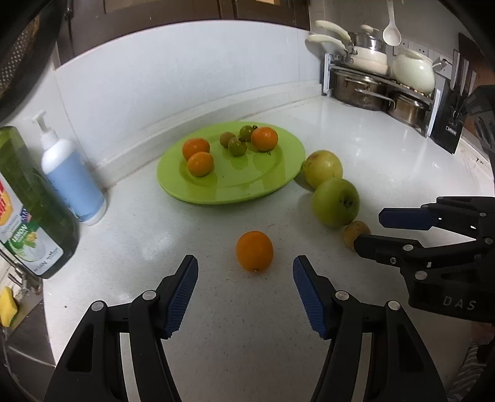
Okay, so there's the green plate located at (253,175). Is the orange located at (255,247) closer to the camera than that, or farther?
closer
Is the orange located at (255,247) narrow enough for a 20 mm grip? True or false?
false
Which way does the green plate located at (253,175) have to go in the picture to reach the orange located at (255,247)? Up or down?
down
